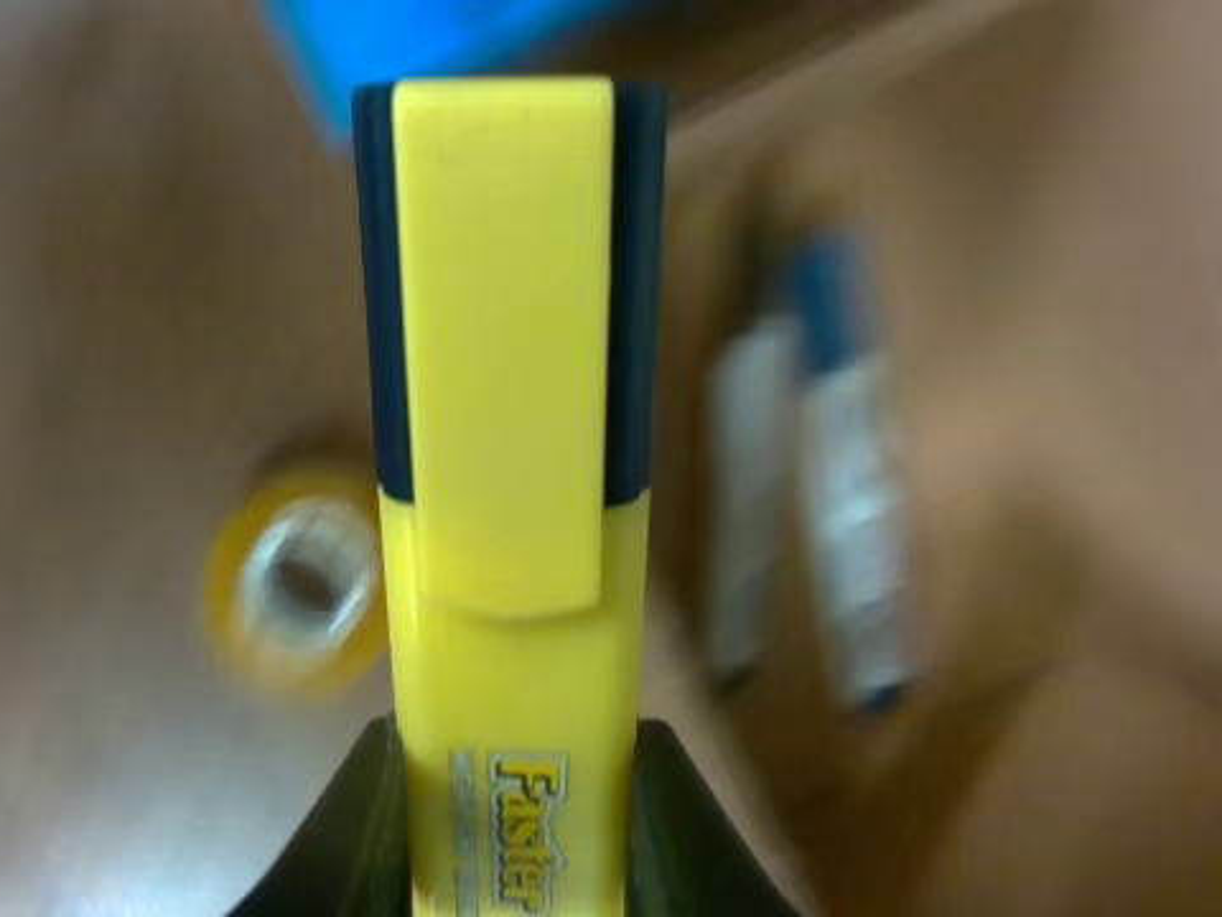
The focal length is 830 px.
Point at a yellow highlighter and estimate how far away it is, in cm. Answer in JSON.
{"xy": [510, 164], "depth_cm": 6.3}
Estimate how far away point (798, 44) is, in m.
0.235
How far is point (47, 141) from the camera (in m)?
0.218
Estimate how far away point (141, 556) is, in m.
0.232
